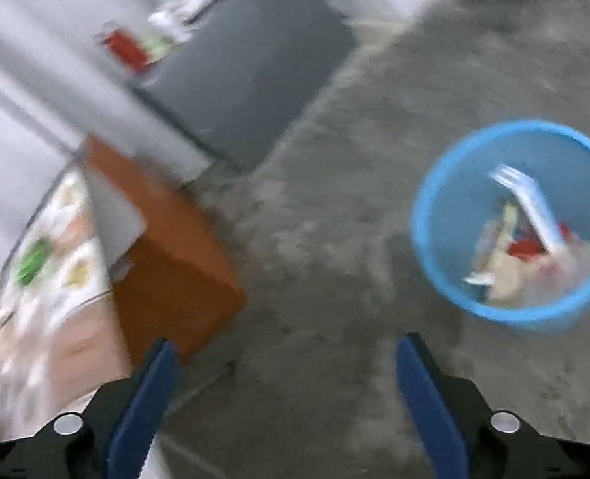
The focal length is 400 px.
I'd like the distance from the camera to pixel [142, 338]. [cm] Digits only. 69.3
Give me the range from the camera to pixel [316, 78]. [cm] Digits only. 101.4
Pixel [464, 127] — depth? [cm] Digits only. 68.7
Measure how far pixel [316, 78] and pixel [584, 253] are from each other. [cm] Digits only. 82.0
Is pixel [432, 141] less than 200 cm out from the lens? Yes
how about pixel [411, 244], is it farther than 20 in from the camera Yes
